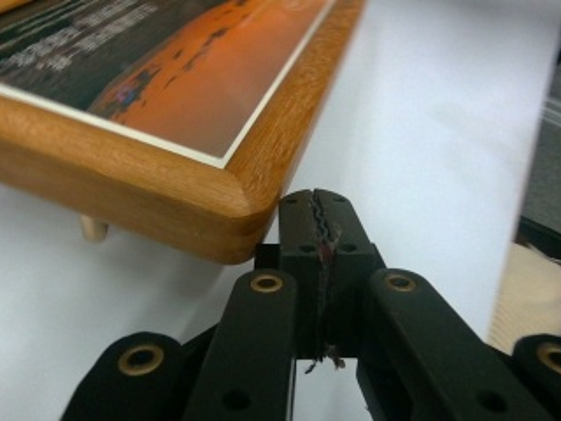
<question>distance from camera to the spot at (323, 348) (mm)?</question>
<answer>81 mm</answer>
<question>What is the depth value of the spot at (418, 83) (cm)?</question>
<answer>19.3 cm</answer>
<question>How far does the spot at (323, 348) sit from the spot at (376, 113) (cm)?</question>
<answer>13.0 cm</answer>
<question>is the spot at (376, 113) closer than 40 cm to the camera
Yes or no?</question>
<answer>Yes</answer>
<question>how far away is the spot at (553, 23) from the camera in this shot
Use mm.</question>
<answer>226 mm</answer>
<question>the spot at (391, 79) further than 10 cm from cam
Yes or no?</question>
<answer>Yes</answer>
